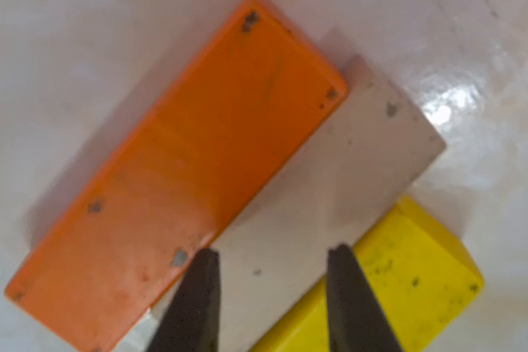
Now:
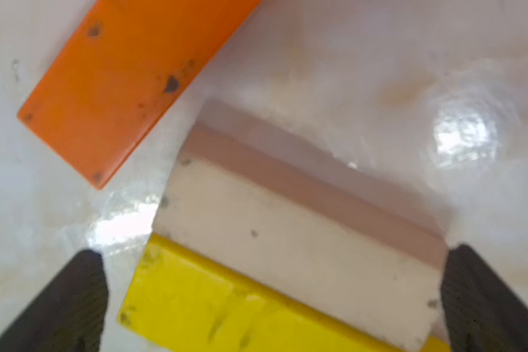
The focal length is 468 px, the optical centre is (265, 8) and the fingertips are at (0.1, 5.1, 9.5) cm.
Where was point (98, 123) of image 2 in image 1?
[102, 297]
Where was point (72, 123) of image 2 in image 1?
[71, 299]
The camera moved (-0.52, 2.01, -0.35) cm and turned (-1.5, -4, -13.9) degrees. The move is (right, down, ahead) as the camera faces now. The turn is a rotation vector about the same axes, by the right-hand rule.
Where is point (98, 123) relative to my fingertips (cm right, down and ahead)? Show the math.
Same point in image 1: (102, 297)
Lens distortion: small, but non-square pixels can throw off triangulation
Estimated depth ≈ 11.7 cm
Right of the camera ≈ -4.2 cm
Down from the camera ≈ 2.7 cm
From the fingertips = (right, down, depth) - fingertips = (-4.2, 2.7, 11.7) - (0.1, 5.1, 9.5) = (-4.3, -2.4, 2.2) cm
Between the fingers? no
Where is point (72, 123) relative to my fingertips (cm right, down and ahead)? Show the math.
Same point in image 1: (71, 299)
Lens distortion: small, but non-square pixels can throw off triangulation
Estimated depth ≈ 11.8 cm
Right of the camera ≈ -4.9 cm
Down from the camera ≈ 2.7 cm
From the fingertips = (right, down, depth) - fingertips = (-4.9, 2.7, 11.8) - (0.1, 5.1, 9.5) = (-5.0, -2.4, 2.3) cm
Between the fingers? no
